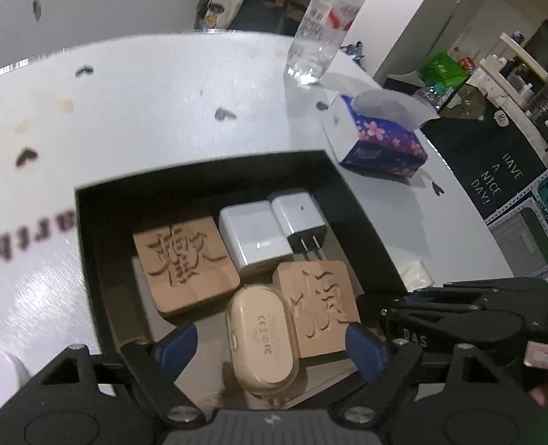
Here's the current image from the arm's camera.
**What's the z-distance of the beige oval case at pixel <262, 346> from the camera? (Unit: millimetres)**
174mm

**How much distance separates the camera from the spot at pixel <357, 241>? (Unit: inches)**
9.3in

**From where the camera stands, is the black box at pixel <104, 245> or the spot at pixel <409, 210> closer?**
The black box at pixel <104, 245>

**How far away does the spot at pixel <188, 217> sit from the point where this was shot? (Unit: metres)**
0.227m

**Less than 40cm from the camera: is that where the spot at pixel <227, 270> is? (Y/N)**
Y

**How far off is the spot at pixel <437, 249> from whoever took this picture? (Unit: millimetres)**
342mm

